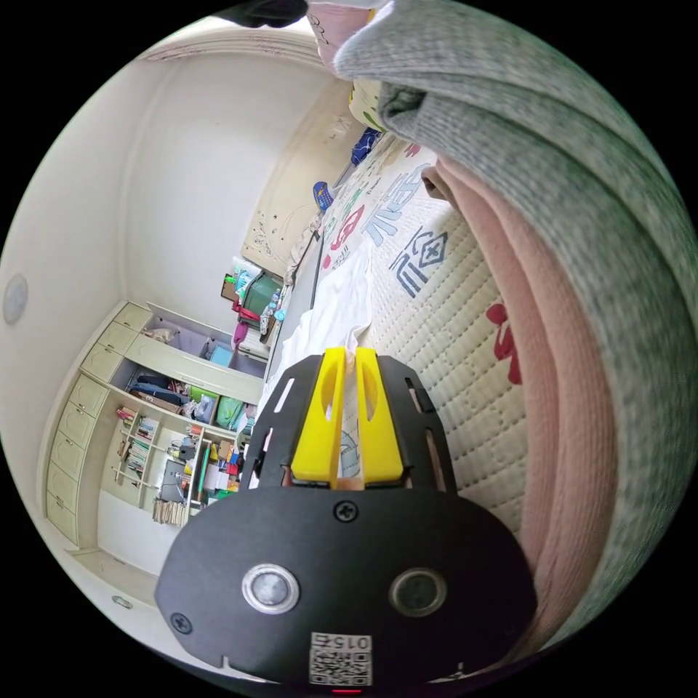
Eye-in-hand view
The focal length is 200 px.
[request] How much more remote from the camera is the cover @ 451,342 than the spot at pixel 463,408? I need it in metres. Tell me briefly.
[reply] The cover @ 451,342 is 0.02 metres farther back.
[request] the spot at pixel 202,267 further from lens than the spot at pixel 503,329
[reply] Yes
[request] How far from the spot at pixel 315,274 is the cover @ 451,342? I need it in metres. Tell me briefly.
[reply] It's about 0.70 metres.
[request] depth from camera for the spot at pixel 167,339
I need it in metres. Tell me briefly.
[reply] That's 2.53 metres.
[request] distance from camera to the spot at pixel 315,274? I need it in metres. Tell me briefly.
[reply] Looks like 0.74 metres.
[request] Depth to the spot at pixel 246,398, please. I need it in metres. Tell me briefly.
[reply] About 2.74 metres from the camera.
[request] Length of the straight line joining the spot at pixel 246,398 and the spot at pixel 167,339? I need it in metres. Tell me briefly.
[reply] That's roughly 1.67 metres.
